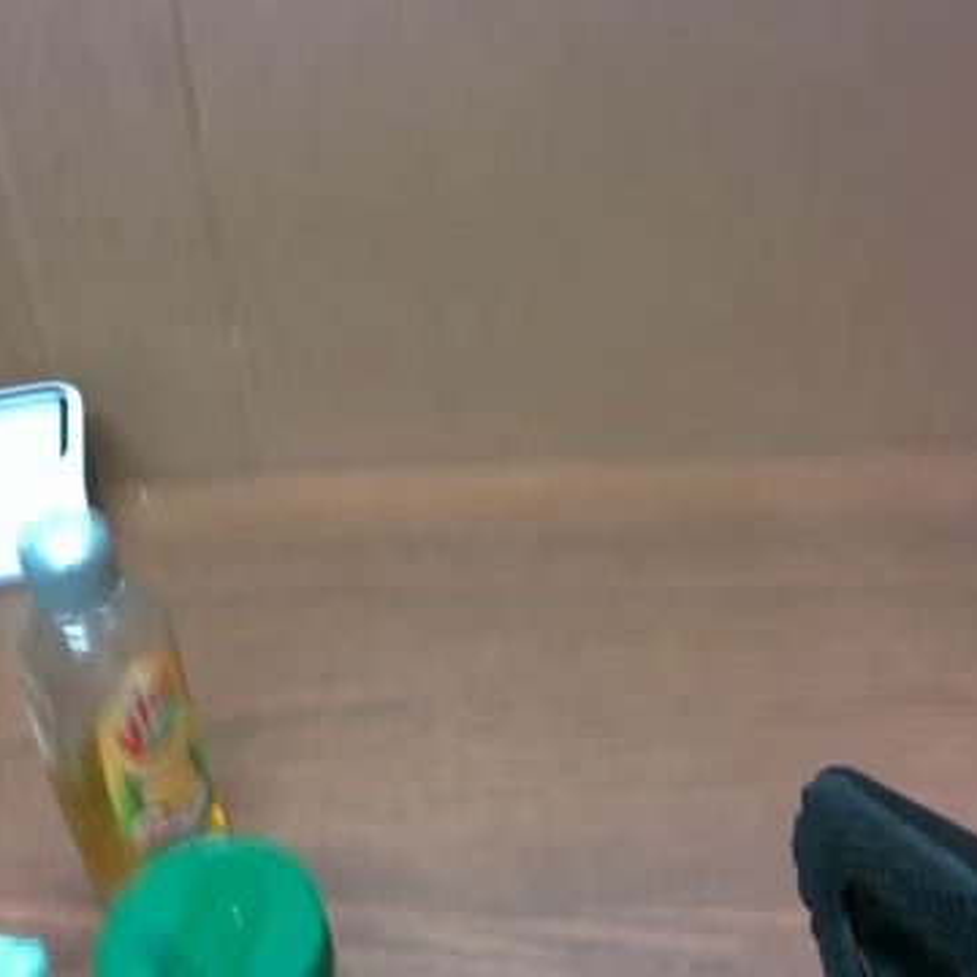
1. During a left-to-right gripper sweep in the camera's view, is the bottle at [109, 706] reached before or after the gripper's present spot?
Before
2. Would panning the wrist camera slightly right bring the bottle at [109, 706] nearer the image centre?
No
